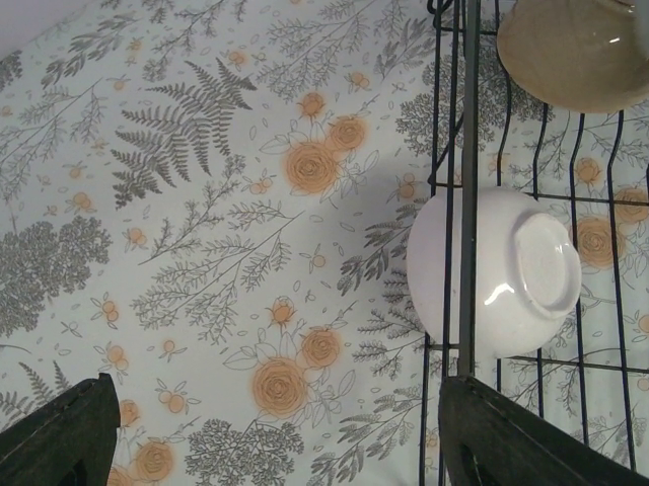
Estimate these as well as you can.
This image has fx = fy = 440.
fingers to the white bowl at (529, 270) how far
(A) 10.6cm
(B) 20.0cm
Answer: (B)
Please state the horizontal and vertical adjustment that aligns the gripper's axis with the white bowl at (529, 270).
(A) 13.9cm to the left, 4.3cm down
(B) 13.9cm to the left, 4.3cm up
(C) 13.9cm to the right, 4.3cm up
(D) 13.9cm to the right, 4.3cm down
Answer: (D)
